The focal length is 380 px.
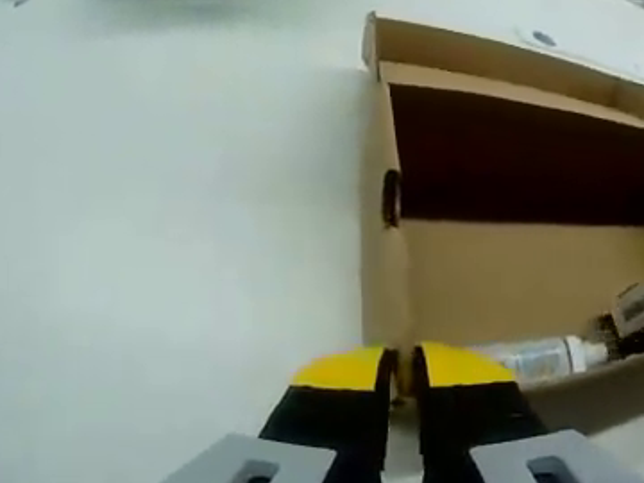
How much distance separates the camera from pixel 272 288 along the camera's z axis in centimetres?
21.9

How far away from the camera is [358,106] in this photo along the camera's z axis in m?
0.30

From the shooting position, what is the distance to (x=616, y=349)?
7.34 inches

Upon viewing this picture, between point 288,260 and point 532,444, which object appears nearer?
point 532,444

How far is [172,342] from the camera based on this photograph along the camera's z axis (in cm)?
19.9

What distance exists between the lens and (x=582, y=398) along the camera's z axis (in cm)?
17.9

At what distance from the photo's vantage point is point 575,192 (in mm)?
236

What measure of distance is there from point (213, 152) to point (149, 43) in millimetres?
201

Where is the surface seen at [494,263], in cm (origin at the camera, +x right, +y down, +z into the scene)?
(11.0, 1.7, 22.6)

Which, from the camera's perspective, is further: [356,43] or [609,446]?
[356,43]

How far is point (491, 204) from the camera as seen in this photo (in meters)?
0.25

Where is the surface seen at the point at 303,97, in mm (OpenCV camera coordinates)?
(-19, -121, 307)

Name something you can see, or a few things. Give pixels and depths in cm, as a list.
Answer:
- box (533,165): 21.2 cm
- bench (86,165): 25.8 cm

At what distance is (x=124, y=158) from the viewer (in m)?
0.26

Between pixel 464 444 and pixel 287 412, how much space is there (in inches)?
1.60

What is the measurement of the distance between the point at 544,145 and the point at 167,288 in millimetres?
247

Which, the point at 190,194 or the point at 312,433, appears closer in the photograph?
the point at 312,433

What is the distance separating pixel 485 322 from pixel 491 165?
0.319 feet
